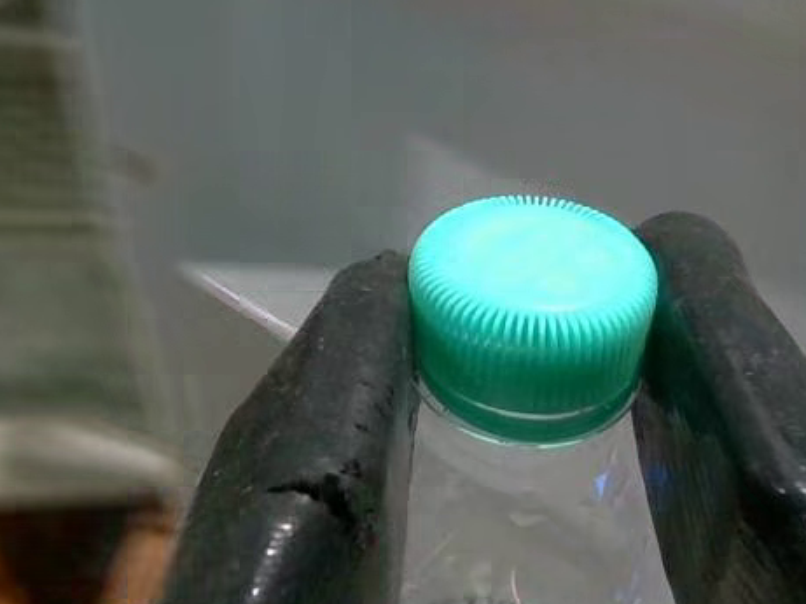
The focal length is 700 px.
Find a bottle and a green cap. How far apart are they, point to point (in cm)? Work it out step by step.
Bottle: at (511, 410), depth ≈ 7.8 cm
Green cap: at (530, 287), depth ≈ 7.8 cm
Difference across the image ≈ 1.4 cm
Depth difference = 7.8 - 7.8 = 0.0 cm
Distance = √(difference across the image² + depth difference²) = √(1.4² + 0.0²) = 1.4 cm
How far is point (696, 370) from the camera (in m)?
0.07
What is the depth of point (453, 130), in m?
0.30
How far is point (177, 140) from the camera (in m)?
0.33
